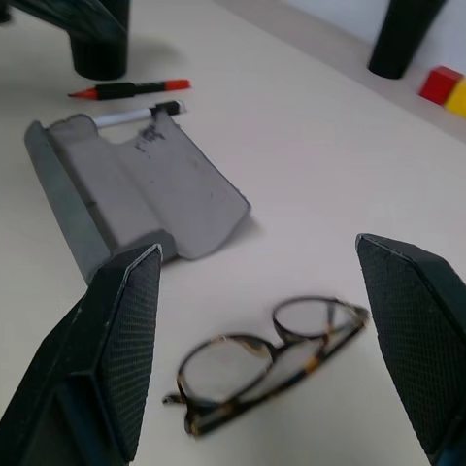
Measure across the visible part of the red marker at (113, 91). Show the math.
Physical span ≈ 13.3 cm
Endpoints: (69, 95), (189, 85)
Apparent span = √((189 - 69)² + (95 - 85)²) = 120 px
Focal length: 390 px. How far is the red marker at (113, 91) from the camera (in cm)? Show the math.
Distance from the camera = focal length · physical span / apparent span = 390 · 13.3 / 120 = 43.2 cm
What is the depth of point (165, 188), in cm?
29.4
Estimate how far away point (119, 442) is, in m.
0.065
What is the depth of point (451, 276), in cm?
7.1
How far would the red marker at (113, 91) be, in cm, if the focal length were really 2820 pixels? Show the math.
Distance from the camera = focal length · physical span / apparent span = 2820 · 13.3 / 120 = 312.6 cm
